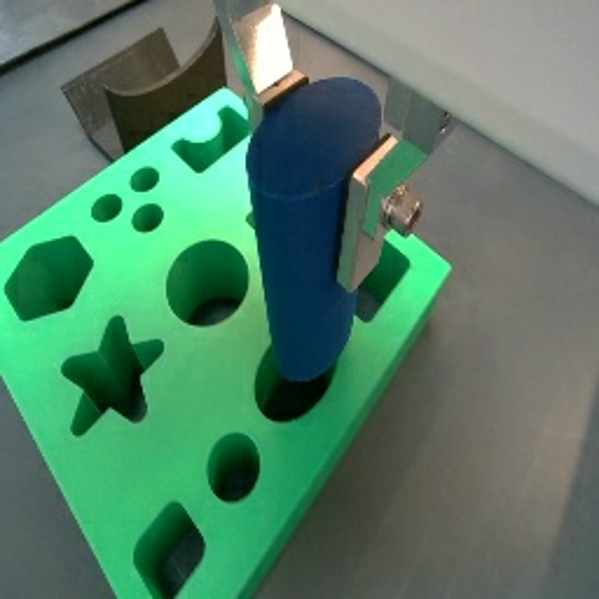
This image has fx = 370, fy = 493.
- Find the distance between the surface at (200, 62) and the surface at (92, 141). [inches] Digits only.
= 5.0
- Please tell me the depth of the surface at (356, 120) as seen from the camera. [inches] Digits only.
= 5.0
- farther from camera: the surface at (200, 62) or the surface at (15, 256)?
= surface at (200, 62)
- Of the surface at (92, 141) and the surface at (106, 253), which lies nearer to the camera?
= surface at (106, 253)
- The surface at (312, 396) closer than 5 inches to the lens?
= nope
